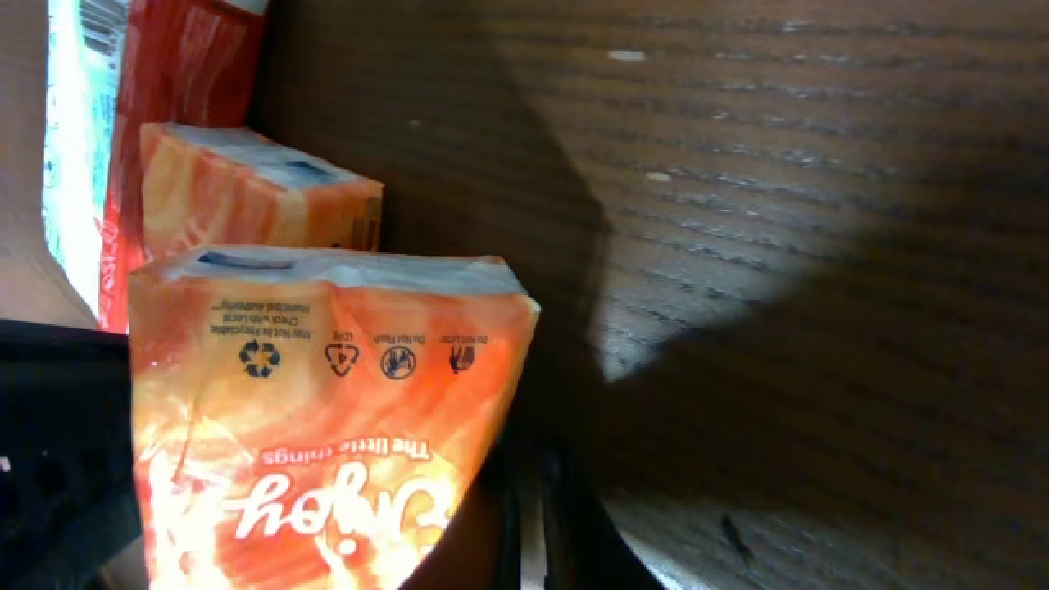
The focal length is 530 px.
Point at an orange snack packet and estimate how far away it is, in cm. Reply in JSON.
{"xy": [330, 359], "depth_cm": 7.0}
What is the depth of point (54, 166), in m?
0.160
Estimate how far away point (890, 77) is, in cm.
5.9
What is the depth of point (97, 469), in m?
0.079
